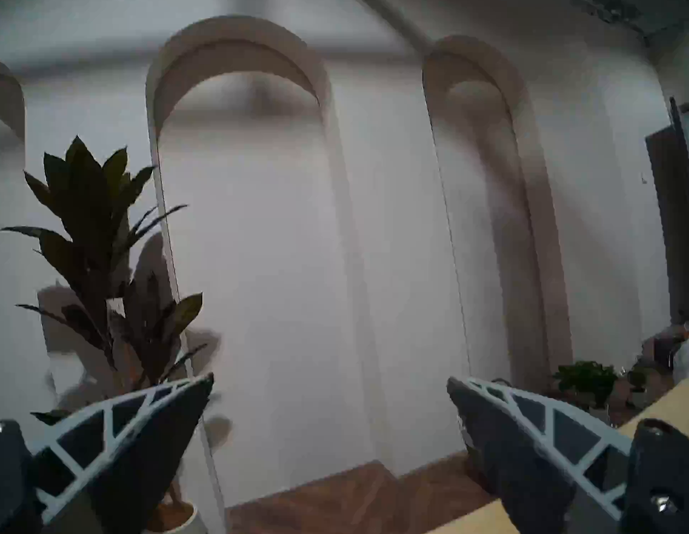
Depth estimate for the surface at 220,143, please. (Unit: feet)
Approximately 5.1 ft

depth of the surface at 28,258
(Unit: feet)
Approximately 4.1 ft

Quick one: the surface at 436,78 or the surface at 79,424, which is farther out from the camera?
The surface at 436,78

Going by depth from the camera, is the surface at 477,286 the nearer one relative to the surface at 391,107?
No

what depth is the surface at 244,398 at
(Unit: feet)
Approximately 5.0 ft

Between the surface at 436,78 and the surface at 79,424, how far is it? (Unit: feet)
Approximately 7.7 ft

